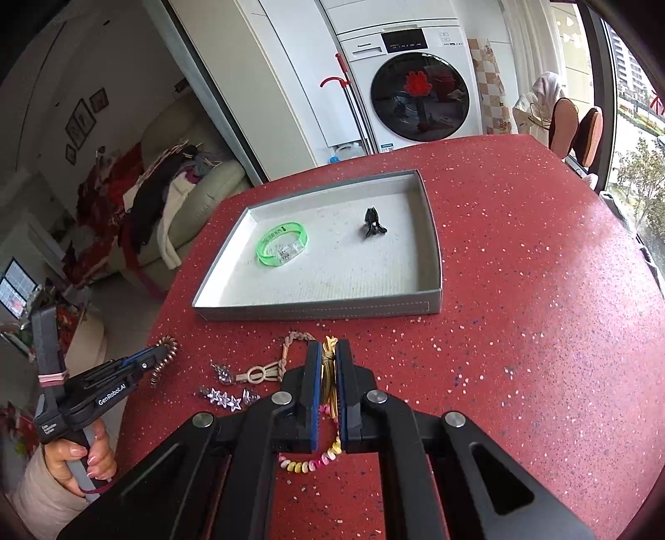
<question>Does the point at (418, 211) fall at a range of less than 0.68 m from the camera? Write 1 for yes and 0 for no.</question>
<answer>1</answer>
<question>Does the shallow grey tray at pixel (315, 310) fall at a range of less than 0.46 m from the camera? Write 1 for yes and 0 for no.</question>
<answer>1</answer>
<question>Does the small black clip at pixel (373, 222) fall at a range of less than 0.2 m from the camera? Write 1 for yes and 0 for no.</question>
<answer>0</answer>
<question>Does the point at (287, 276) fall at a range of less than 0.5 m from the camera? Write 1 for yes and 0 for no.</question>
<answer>1</answer>
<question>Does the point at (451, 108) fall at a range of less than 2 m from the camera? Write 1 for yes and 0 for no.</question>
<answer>1</answer>
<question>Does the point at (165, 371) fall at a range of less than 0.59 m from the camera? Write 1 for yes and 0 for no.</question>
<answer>1</answer>
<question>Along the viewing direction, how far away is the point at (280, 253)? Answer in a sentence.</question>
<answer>The point at (280, 253) lies at roughly 0.328 m from the camera.</answer>
